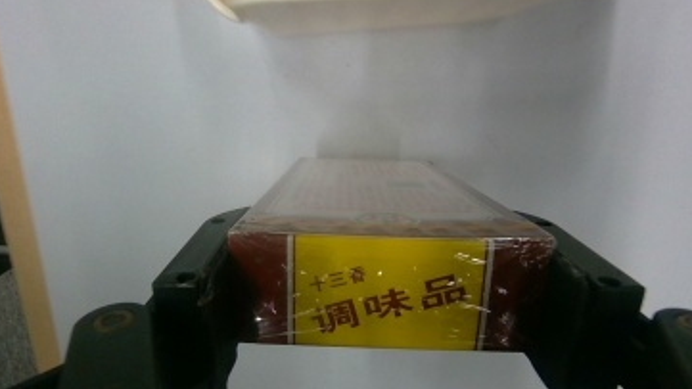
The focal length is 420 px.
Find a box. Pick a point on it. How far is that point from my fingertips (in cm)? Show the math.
Where the fingertips would meet: at (365, 244), depth ~ 11.2 cm
Box: at (388, 261), depth ~ 7.4 cm
Ahead = object depth - fingertip depth = 7.4 - 11.2 = -3.8 cm
Right of the fingertips ~ 0.1 cm
Down from the fingertips ~ 0.1 cm
Straight-line distance = sqrt(ahead**2 + right**2 + down**2) = sqrt((-3.8)**2 + 0.1**2 + 0.1**2) = 3.8 cm
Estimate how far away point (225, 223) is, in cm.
8.8
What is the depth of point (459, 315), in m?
0.077
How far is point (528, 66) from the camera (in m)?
0.200
